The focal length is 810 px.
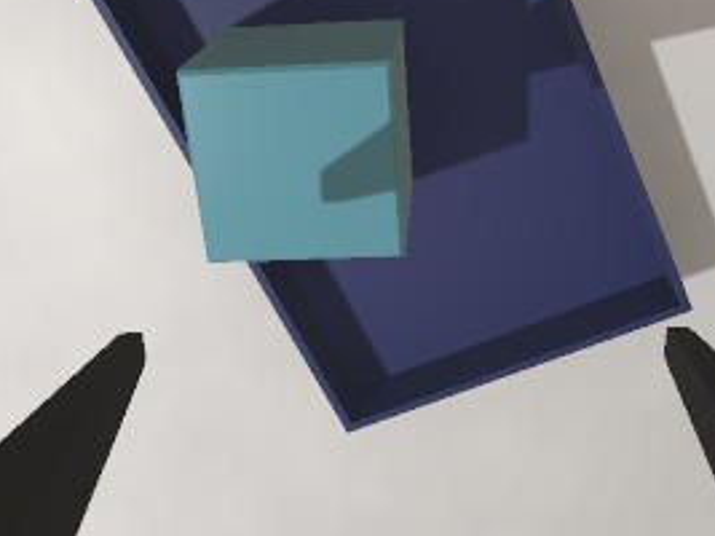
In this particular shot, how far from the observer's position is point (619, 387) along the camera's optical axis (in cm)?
26.1

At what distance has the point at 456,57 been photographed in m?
0.21

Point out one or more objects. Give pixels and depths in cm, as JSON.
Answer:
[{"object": "block", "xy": [301, 140], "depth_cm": 17.9}, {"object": "tray", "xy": [480, 97], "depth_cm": 21.7}]

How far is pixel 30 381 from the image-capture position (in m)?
0.28

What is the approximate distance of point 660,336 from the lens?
251mm

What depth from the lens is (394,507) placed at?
0.965 feet

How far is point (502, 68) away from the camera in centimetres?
21.2

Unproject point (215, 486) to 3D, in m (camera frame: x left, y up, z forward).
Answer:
(0.047, -0.073, 0.297)

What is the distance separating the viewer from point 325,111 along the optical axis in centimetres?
17.5

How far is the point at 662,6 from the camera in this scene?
20.3 centimetres
